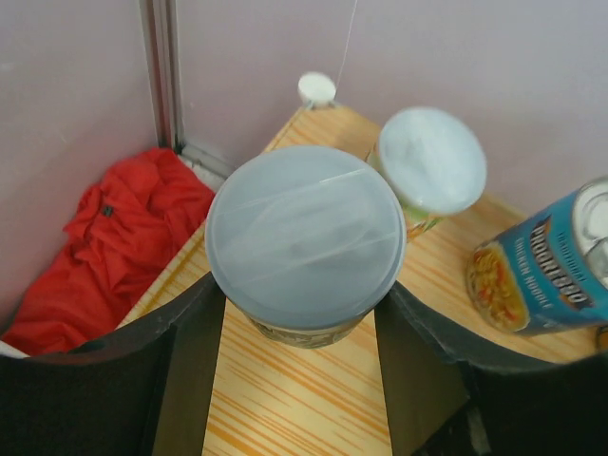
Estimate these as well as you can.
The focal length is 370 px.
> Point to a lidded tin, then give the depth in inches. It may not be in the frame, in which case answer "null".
(304, 233), 5.0 in
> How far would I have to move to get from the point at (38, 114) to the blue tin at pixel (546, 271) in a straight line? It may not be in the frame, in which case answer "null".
18.5 in
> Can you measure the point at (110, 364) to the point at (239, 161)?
23.8 in
